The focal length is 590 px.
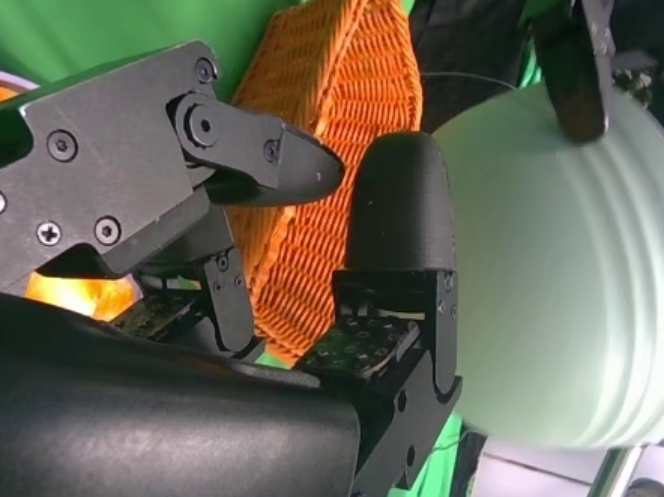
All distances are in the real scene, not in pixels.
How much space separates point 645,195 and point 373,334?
154 mm

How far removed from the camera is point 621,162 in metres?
0.235

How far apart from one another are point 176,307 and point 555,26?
191 millimetres

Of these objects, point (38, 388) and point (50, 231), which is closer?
point (38, 388)

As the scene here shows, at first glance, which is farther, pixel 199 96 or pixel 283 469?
pixel 199 96

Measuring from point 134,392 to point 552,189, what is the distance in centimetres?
21.1

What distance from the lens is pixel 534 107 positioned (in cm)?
26.7

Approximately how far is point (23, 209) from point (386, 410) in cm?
7.7

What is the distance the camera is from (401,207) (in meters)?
0.149

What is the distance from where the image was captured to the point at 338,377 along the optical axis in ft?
0.419

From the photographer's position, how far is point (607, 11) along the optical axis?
0.248 m

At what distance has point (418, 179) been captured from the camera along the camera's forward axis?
0.496 feet

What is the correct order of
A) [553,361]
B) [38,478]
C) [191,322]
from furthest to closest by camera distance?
[553,361], [191,322], [38,478]

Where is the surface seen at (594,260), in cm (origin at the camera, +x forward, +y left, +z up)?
(23.0, -10.7, -0.5)

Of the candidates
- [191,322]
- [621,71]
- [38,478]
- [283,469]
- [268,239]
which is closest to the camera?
[38,478]

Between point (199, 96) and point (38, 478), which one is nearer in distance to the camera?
point (38, 478)

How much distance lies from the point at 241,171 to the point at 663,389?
0.209 meters

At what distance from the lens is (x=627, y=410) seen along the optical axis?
0.243 metres

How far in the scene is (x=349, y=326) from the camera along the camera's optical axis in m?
0.145

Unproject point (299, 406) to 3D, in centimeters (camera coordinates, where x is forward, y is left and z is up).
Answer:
(9.0, 0.5, -2.5)

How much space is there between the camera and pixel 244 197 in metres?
0.143

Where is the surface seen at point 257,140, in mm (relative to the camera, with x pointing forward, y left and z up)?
(133, 16, 24)

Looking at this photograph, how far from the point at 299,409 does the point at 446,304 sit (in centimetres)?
6.8
